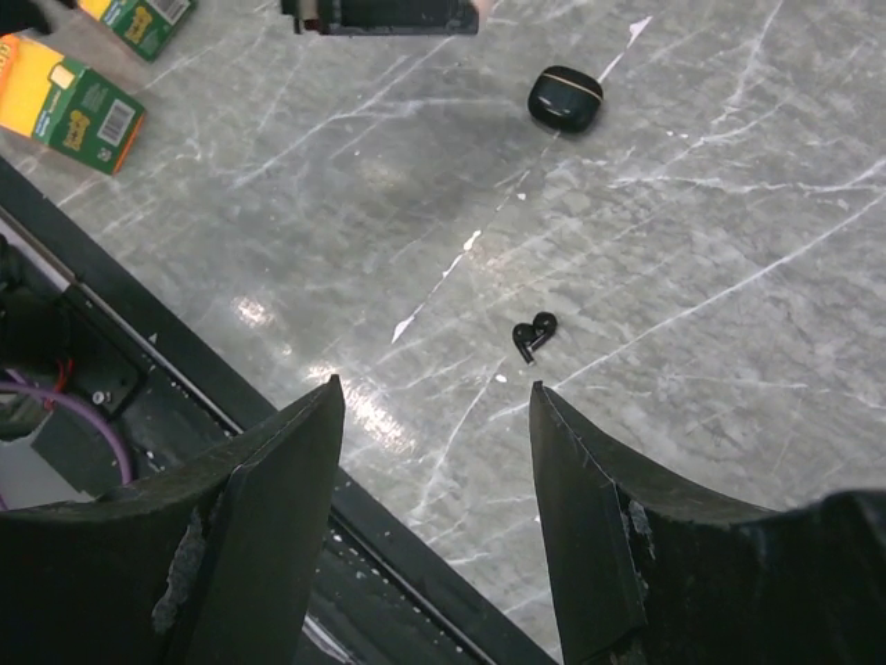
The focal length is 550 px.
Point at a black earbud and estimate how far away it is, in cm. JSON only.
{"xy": [530, 338], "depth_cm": 40.6}
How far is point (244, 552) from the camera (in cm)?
8.1
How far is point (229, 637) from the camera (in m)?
0.08
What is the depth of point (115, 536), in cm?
5.1
